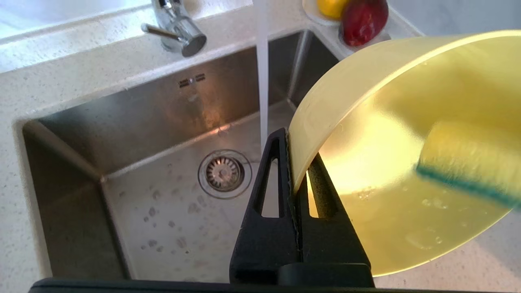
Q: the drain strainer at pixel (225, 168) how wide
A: Roughly 0.121 metres.
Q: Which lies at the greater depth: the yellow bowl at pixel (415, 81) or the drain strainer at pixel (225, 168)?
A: The drain strainer, by depth.
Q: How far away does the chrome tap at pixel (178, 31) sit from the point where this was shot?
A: Approximately 0.404 metres.
